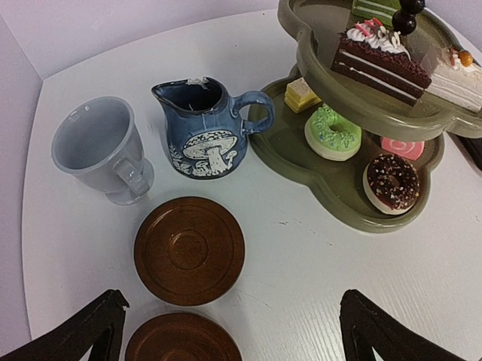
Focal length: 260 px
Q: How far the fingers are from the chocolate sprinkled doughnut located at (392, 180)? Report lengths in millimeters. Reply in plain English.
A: I estimate 228 mm.
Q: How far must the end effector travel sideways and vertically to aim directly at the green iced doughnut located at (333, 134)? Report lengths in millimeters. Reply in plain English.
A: It needs 106 mm to the right and 18 mm up.
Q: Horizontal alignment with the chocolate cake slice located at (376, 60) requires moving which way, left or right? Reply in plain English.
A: Should be right.
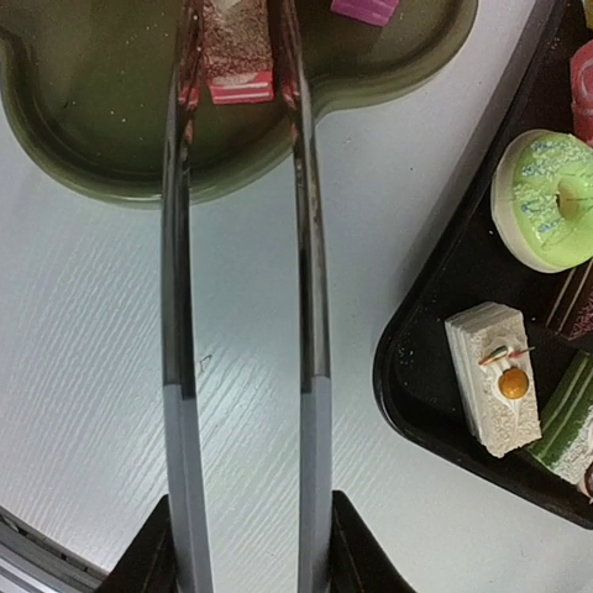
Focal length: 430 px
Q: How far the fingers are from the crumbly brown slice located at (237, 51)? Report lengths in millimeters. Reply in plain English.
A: I estimate 150 mm.
